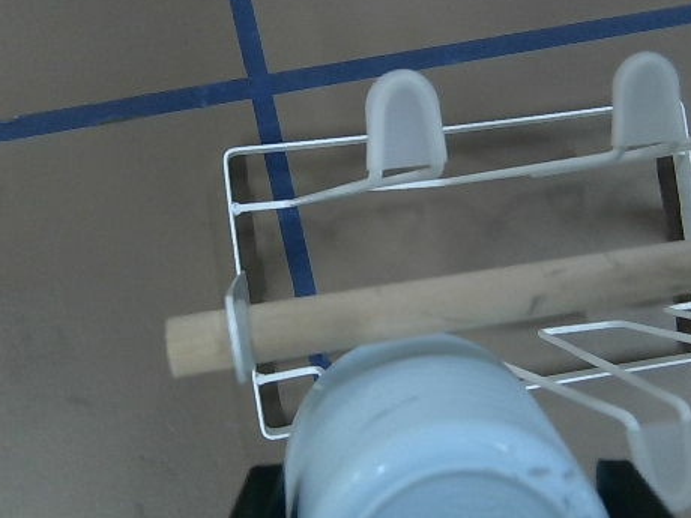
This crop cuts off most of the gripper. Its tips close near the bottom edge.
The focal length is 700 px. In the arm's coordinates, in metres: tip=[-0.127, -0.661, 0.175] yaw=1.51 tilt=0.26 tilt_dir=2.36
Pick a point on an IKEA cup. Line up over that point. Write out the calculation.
IKEA cup: pixel (445, 484)
Spot straight below the gripper: (438, 493)
Offset right in the image ≈ -0.007 m
Offset up in the image ≈ 0.010 m
Image right, in the arm's axes = (cos(yaw), sin(yaw)) = (cos(1.51), sin(1.51)) = (0.061, 0.998)
Image up, in the arm's axes = (-sin(yaw), cos(yaw)) = (-0.998, 0.061)
Move = offset right · image right + offset up · image up = -0.007 · (0.061, 0.998) + 0.010 · (-0.998, 0.061) = (-0.010, -0.006) m
New position = tip + move = (-0.127, -0.661) + (-0.010, -0.006) = (-0.137, -0.667) m
Distance to move = √((-0.010)² + (-0.006)²) = 0.012 m
Lined up to begin with (within 0.02 m)? 0.012 < 0.02, so yes
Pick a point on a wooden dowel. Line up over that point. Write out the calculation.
Wooden dowel: pixel (505, 295)
Spot straight below the gripper: (438, 493)
Offset right in the image ≈ 0.016 m
Offset up in the image ≈ 0.045 m
Image right, in the arm's axes = (cos(yaw), sin(yaw)) = (cos(1.51), sin(1.51)) = (0.061, 0.998)
Image up, in the arm's axes = (-sin(yaw), cos(yaw)) = (-0.998, 0.061)
Move = offset right · image right + offset up · image up = 0.016 · (0.061, 0.998) + 0.045 · (-0.998, 0.061) = (-0.044, 0.019) m
New position = tip + move = (-0.127, -0.661) + (-0.044, 0.019) = (-0.171, -0.642) m
Distance to move = √((-0.044)² + 0.019²) = 0.048 m
Lined up to begin with (within 0.02 m)? 0.048 ≥ 0.02, so no
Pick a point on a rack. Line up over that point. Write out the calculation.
Rack: pixel (430, 129)
Spot straight below the gripper: (438, 493)
Offset right in the image ≈ 0.003 m
Offset up in the image ≈ 0.087 m
Image right, in the arm's axes = (cos(yaw), sin(yaw)) = (cos(1.51), sin(1.51)) = (0.061, 0.998)
Image up, in the arm's axes = (-sin(yaw), cos(yaw)) = (-0.998, 0.061)
Move = offset right · image right + offset up · image up = 0.003 · (0.061, 0.998) + 0.087 · (-0.998, 0.061) = (-0.087, 0.008) m
New position = tip + move = (-0.127, -0.661) + (-0.087, 0.008) = (-0.214, -0.653) m
Distance to move = √((-0.087)² + 0.008²) = 0.087 m
Lined up to begin with (within 0.02 m)? 0.087 ≥ 0.02, so no
